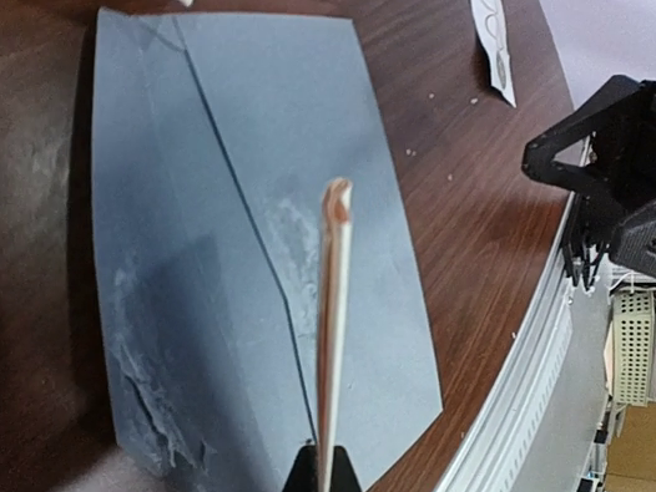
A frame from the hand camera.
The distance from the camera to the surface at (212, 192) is 13.4 centimeters.
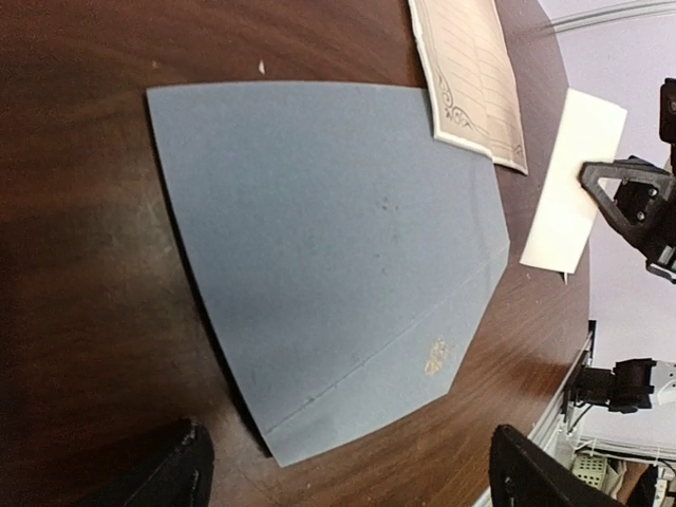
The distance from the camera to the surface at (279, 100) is 11.5 centimeters.
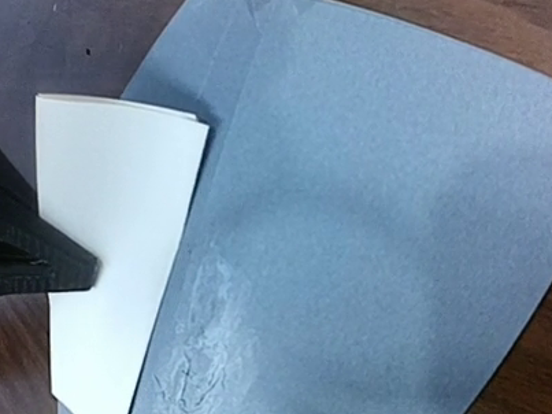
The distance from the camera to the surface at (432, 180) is 9.4 centimeters.
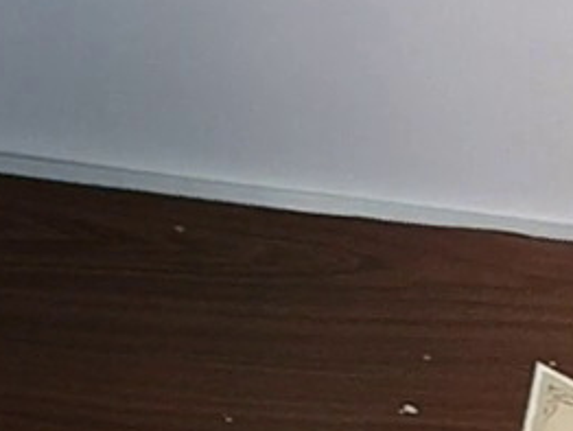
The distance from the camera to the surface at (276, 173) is 60.5 centimeters.
